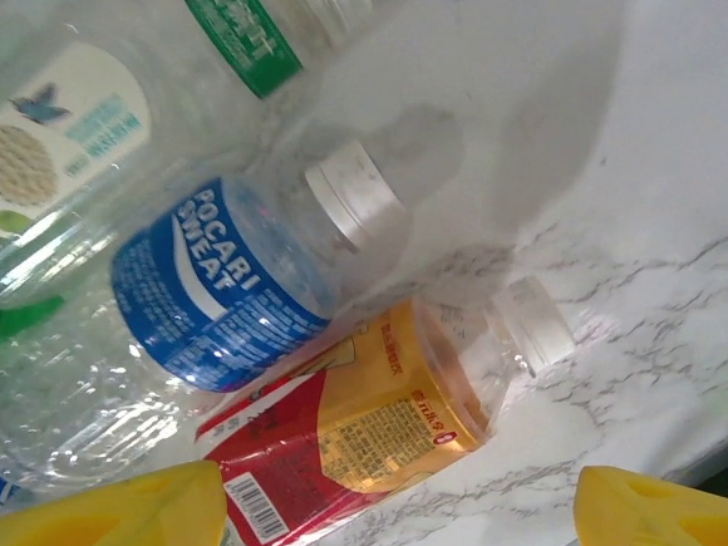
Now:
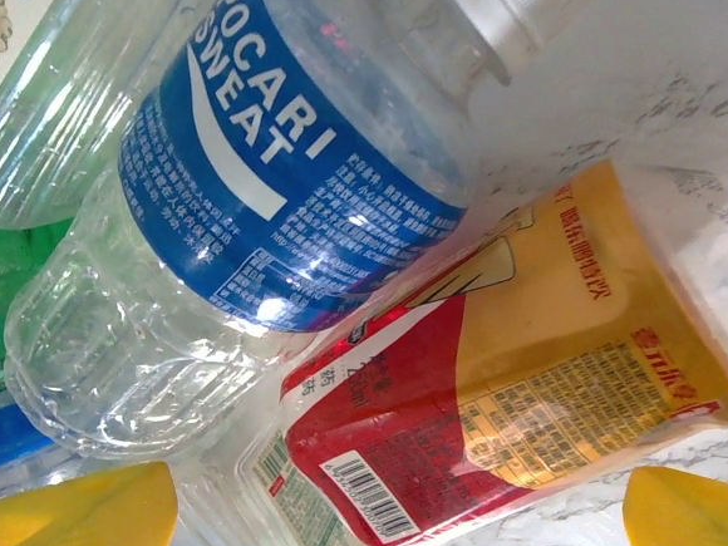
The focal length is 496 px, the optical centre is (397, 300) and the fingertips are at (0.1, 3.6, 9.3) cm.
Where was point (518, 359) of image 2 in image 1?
[353, 408]
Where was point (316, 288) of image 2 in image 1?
[235, 362]
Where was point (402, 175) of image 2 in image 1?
[294, 301]
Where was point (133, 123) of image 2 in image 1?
[126, 253]
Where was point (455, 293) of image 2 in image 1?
[320, 369]
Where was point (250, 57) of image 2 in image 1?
[215, 233]
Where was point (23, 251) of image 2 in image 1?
out of view
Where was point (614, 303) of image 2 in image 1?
[403, 376]
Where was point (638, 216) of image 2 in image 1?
[419, 331]
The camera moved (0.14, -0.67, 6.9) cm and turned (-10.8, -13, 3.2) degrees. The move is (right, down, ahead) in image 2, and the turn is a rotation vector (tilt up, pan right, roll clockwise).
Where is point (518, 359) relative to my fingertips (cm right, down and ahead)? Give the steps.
In image 1: (353, 408)
Lens distortion: small
With the camera's turn undone = (353, 408) rotated by (10.8, 13, -3.2) degrees = (470, 312)
Shift in x = 470 − 518 = -48 px
Pixels from centre = 470 − 397 = 73 px
Depth = (focal length × move right − pixels from centre × move ahead) / shift = (496 × 0.14 − 73 × 6.9) / (-48) = (69.44 − 503.7) / (-48) = -434.26 / (-48) = 9.0 cm
Right of the camera = (x − centre x) × depth / focal length = (518 − 397) × 9.0 / 496 = 2.2 cm
Down from the camera = (y − centre y) × depth / focal length = (359 − 300) × 9.0 / 496 = 1.1 cm
Offset = (right, down, depth) − fingertips = (2.2, 1.1, 9.0) − (0.1, 3.6, 9.3) = (2.1, -2.5, -0.3) cm
Between the fingers? no
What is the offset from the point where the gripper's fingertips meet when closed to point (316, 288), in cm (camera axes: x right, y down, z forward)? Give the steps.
In image 1: (235, 362)
Lens distortion: small
With the camera's turn undone = (235, 362) rotated by (10.8, 13, -3.2) degrees = (355, 273)
Shift in x = 355 − 316 = 39 px
Pixels from centre = 355 − 397 = -42 px
Depth = (focal length × move right − pixels from centre × move ahead) / shift = (496 × 0.14 − (-42) × 6.9) / 39 = (69.44 − (-289.8)) / 39 = 359.24 / 39 = 9.2 cm
Right of the camera = (x − centre x) × depth / focal length = (316 − 397) × 9.2 / 496 = -1.5 cm
Down from the camera = (y − centre y) × depth / focal length = (288 − 300) × 9.2 / 496 = -0.2 cm
Offset = (right, down, depth) − fingertips = (-1.5, -0.2, 9.2) − (0.1, 3.6, 9.3) = (-1.6, -3.8, -0.1) cm
Between the fingers? no
